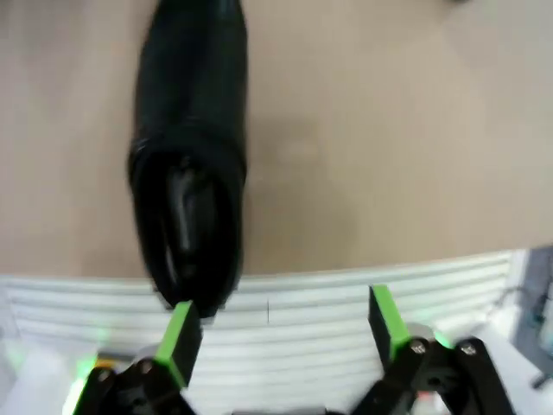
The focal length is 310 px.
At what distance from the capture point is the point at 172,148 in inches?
6.51

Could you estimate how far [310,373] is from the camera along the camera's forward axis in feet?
1.609

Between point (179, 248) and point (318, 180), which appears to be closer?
point (179, 248)

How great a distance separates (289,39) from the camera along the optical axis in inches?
9.67

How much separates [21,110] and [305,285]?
427 mm

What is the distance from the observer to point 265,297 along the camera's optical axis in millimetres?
447

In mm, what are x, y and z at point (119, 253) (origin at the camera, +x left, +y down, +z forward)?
(150, 38, 267)

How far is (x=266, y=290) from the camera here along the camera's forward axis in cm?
44.5

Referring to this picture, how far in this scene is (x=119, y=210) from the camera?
25.9 cm

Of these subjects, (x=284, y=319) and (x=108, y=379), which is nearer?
(x=108, y=379)

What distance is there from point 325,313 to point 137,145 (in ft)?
1.264

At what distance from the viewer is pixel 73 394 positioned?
0.382 metres

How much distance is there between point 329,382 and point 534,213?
43.3 centimetres

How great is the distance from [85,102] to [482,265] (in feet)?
2.096

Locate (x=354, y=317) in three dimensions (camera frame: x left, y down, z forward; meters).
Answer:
(-0.120, 0.166, 0.474)

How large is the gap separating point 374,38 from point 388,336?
0.859 ft

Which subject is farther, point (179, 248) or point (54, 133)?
point (54, 133)

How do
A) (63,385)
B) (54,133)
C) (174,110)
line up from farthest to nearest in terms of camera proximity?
(63,385) > (54,133) > (174,110)

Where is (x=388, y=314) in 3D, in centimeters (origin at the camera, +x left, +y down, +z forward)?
(-4.3, 3.9, 11.4)

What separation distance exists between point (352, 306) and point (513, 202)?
0.284 metres

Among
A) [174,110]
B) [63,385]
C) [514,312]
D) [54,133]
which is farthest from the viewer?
[514,312]

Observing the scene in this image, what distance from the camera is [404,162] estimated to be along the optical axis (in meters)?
0.284

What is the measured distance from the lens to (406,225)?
29.8 cm
